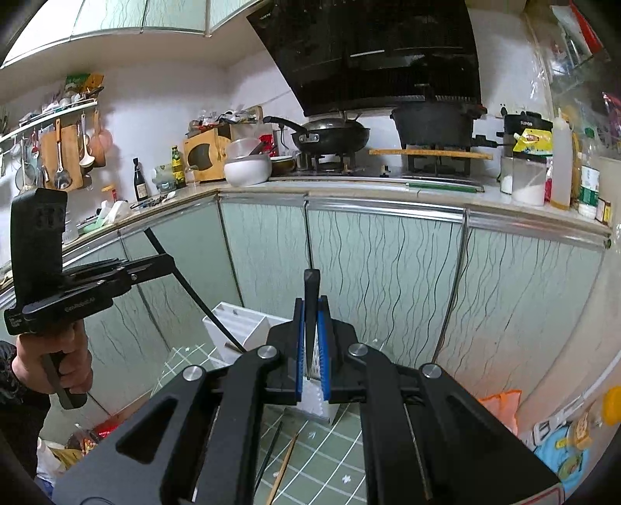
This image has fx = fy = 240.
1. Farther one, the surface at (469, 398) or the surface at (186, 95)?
surface at (186, 95)
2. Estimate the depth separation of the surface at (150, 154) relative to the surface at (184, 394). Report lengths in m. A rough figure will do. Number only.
1.03
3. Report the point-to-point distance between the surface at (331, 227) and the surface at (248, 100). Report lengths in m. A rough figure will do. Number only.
1.25
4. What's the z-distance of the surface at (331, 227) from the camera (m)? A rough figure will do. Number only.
0.68
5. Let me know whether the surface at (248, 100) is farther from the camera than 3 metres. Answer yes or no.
no
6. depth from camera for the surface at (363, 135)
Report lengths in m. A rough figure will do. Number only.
0.82
